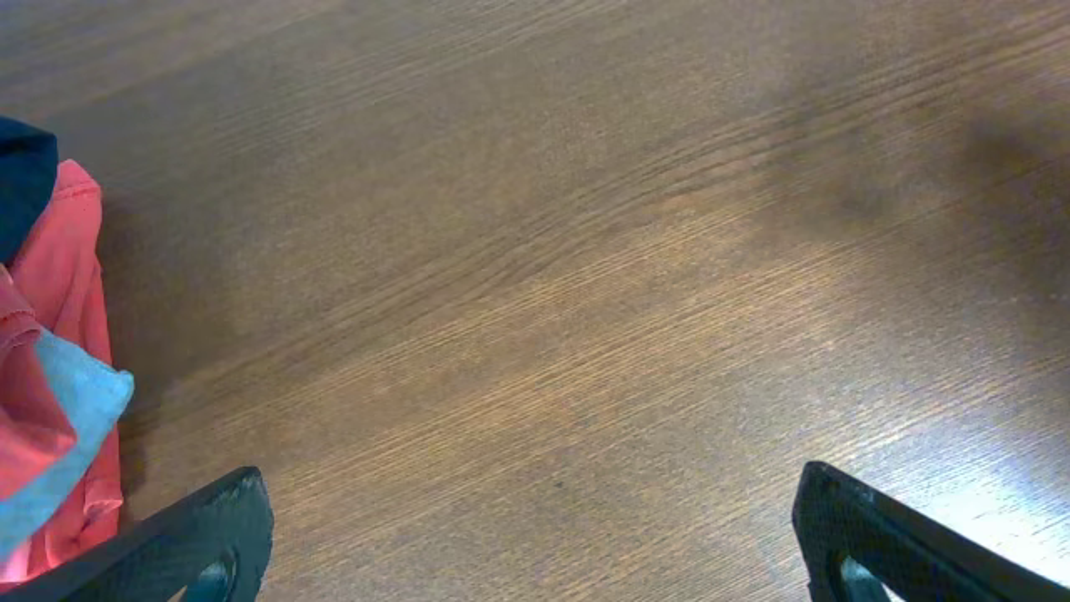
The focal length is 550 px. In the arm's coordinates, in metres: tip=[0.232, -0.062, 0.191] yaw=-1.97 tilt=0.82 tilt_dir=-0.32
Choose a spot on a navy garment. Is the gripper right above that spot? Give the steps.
Navy garment: pixel (27, 144)
Spot straight below the gripper: (566, 505)
Offset right in the picture ≈ -0.228 m
Offset up in the picture ≈ 0.144 m
Picture right, in the arm's axes = (cos(yaw), sin(yaw)) = (cos(-1.97), sin(-1.97)) = (-0.389, -0.921)
Picture up, in the arm's axes = (-sin(yaw), cos(yaw)) = (0.921, -0.389)
Move = offset right * picture right + offset up * picture up = -0.228 * (-0.389, -0.921) + 0.144 * (0.921, -0.389) = (0.221, 0.154) m
Goal = tip + move = (0.232, -0.062) + (0.221, 0.154) = (0.453, 0.092) m
Distance to move = sqrt(0.221^2 + 0.154^2) = 0.269 m
Lined up (within 0.02 m)? 0.269 >= 0.02, so no
